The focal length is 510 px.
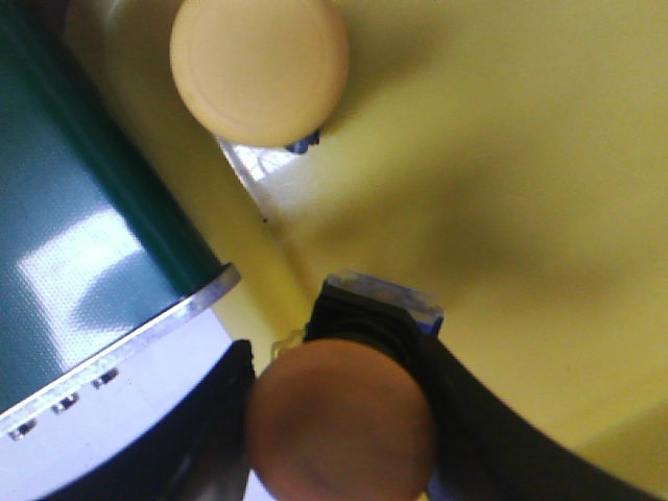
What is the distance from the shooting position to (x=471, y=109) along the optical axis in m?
0.191

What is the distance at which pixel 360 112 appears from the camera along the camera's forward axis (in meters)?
0.191

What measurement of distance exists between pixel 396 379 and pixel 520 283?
0.128m

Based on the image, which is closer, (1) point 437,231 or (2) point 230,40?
(2) point 230,40

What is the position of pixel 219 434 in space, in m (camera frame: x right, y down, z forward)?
(-0.017, 0.030, 0.079)

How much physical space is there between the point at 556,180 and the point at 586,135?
1.9 centimetres

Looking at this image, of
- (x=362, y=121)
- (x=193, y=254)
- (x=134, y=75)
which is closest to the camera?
(x=193, y=254)

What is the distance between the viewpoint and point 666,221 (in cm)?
19.9

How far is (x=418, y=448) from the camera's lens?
0.293 feet

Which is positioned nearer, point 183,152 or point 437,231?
point 183,152

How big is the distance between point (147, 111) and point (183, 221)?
54 mm

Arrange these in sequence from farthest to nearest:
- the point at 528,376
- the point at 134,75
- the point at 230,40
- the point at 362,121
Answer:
the point at 528,376 > the point at 362,121 > the point at 134,75 > the point at 230,40

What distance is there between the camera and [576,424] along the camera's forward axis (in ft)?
0.710

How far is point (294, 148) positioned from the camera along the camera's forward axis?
0.561 ft

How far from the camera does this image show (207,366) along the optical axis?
0.687 ft

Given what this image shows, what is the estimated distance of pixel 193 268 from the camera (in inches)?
5.25

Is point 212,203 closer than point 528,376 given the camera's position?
Yes

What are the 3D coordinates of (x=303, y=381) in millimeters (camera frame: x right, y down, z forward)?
(-5, 25, 91)

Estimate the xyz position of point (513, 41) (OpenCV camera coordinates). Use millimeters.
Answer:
(65, -71, 186)

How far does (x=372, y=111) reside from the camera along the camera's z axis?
191mm

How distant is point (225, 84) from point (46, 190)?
5.3cm

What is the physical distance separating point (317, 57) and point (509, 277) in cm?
12.8

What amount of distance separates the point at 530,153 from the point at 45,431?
0.223 meters
